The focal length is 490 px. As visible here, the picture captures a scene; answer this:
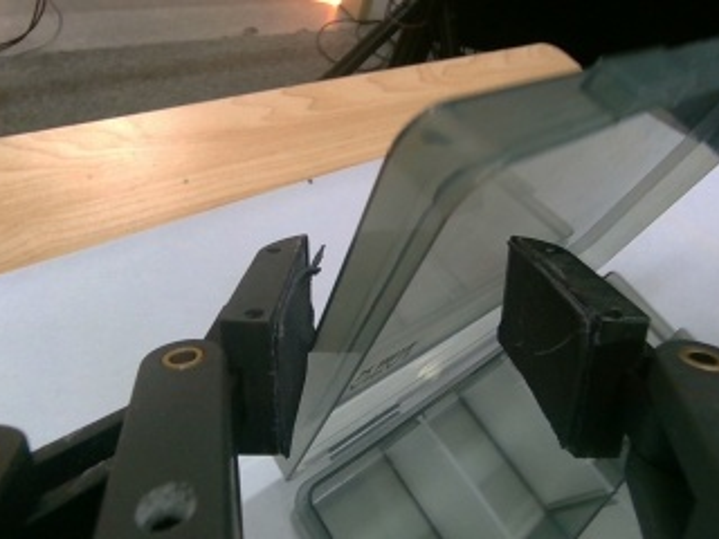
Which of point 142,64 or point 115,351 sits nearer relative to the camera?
point 115,351

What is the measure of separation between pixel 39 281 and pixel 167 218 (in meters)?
0.077

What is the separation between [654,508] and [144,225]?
0.256 metres

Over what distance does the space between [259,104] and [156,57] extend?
1.232 metres

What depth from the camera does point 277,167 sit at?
1.033ft

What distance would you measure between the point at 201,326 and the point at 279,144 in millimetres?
157

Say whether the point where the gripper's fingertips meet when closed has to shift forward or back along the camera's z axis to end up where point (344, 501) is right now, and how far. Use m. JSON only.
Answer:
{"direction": "forward", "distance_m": 0.079}

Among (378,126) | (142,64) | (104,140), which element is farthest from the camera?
(142,64)

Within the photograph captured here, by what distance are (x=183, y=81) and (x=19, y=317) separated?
1.305 meters

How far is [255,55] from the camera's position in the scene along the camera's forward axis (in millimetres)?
1489

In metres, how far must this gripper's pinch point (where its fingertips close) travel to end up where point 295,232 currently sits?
0.156

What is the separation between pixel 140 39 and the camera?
4.513ft

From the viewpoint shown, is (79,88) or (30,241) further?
(79,88)

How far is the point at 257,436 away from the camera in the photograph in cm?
8.0

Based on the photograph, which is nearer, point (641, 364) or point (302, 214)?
point (641, 364)

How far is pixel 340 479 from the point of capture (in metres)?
0.194

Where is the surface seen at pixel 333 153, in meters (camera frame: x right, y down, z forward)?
(-0.018, -0.080, 0.337)

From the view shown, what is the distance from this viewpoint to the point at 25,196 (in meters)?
0.251

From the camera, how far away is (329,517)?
187 mm

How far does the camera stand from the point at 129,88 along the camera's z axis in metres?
1.266

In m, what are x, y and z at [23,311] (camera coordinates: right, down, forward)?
(-0.137, 0.017, 0.197)

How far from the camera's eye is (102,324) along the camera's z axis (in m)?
0.203

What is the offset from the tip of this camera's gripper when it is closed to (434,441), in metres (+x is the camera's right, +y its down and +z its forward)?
(0.017, 0.059, 0.061)

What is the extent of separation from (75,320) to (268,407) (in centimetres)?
16.1

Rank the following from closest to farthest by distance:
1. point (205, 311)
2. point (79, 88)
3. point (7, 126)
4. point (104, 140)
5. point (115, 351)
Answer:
point (115, 351) < point (205, 311) < point (104, 140) < point (7, 126) < point (79, 88)

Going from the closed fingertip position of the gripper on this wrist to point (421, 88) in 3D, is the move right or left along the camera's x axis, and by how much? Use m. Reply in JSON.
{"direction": "right", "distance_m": 0.043}

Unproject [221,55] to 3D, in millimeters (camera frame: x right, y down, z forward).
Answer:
(-410, -637, 1443)
